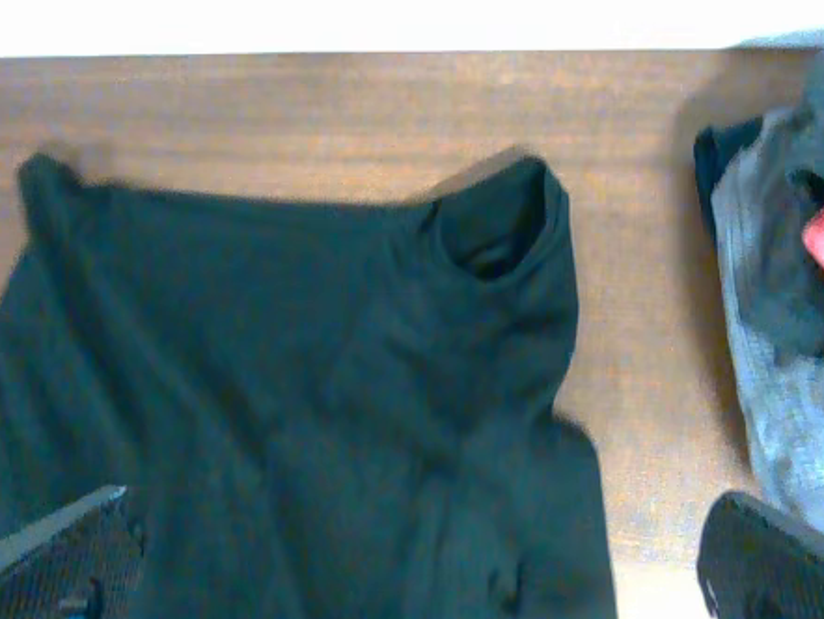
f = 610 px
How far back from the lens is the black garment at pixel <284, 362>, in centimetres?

50.9 cm.

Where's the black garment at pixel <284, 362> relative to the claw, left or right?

Left.

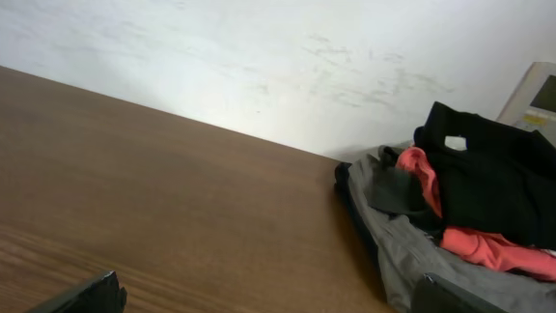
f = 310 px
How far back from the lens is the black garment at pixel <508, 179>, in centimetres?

32.9 cm.

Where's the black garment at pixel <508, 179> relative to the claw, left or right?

Right.

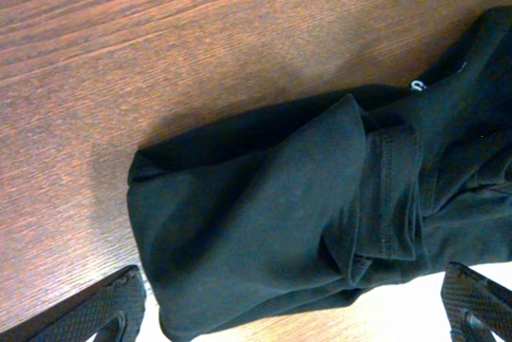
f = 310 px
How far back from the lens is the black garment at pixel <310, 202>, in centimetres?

18.0 cm.

